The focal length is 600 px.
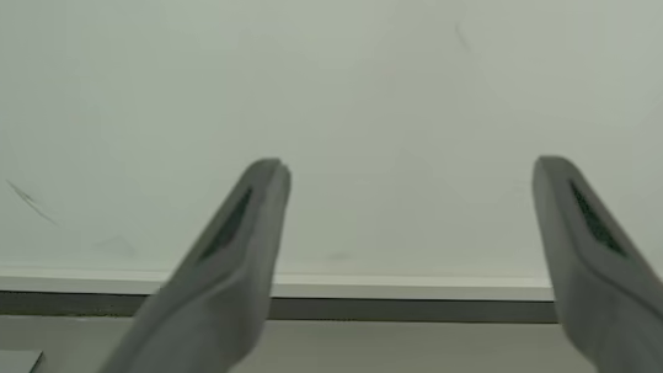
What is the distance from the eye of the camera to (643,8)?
1.686 feet

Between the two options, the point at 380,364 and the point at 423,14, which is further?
the point at 380,364

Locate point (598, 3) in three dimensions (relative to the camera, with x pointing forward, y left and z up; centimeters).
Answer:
(51.6, -24.5, 16.8)

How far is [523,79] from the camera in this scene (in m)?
0.568

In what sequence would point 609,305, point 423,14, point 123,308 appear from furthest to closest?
point 123,308 > point 423,14 > point 609,305

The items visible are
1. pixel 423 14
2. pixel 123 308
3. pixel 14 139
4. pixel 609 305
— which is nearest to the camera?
pixel 609 305

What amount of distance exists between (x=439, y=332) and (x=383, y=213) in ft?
0.605

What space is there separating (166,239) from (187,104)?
0.612ft

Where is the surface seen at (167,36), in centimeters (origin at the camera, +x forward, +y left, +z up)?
(58.2, 15.6, 14.5)

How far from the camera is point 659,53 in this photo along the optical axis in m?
0.537

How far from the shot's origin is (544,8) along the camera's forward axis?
525mm

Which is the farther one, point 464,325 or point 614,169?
point 464,325

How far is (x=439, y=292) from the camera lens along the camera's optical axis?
0.728 metres

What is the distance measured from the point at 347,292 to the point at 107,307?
0.301m

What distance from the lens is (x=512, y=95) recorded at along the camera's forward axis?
580 mm

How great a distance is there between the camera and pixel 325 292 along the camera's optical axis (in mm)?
745

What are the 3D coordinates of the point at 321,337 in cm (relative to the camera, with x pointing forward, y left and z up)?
(76.2, 1.0, -18.4)

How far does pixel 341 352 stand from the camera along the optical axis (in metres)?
0.741

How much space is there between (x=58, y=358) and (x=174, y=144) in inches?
12.01

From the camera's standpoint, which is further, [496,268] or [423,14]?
[496,268]

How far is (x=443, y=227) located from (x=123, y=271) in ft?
1.282

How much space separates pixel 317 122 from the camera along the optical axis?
2.034 feet

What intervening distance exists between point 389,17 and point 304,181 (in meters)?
0.208
